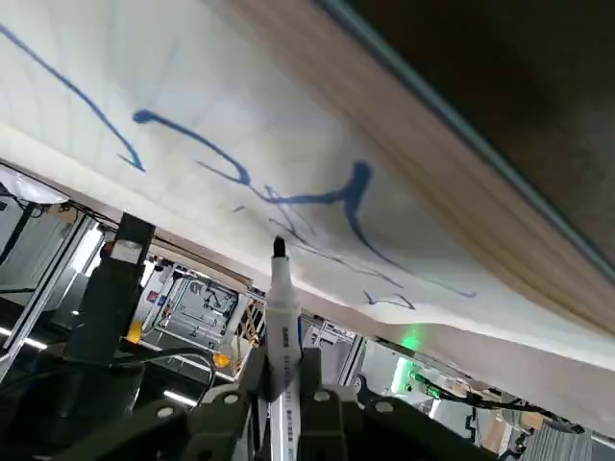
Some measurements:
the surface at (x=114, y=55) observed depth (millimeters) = 57
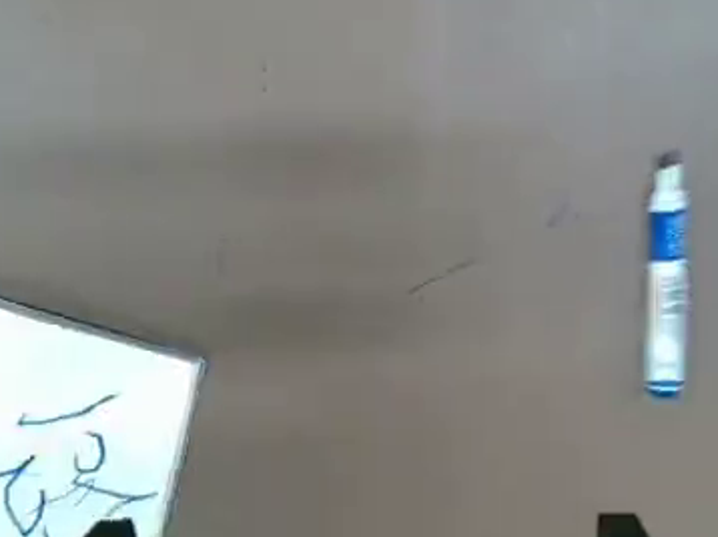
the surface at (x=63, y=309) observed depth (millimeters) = 484
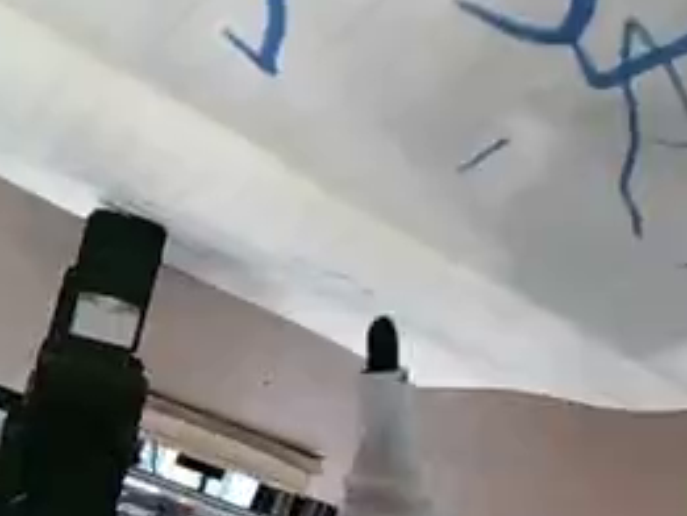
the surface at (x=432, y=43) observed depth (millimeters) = 135
